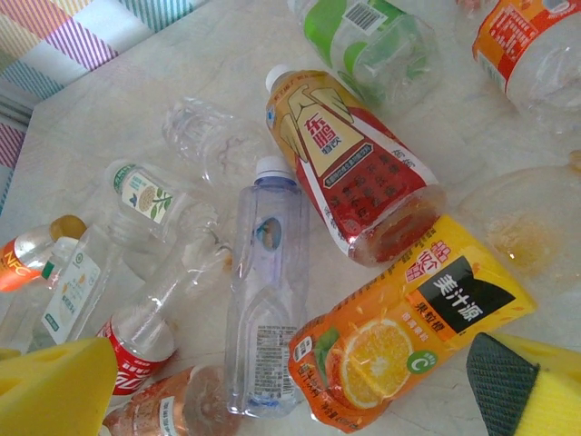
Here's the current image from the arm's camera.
Question: Suppose someone nudged the orange juice bottle at (408,336) farther from the gripper. In the camera's view, would it shift left or right?
Answer: right

Question: If the robot collected items in top-down order as shown in the photo, which of the red-labelled bottle at (349,163) or the orange juice bottle at (408,336) would be collected later?
Answer: the orange juice bottle

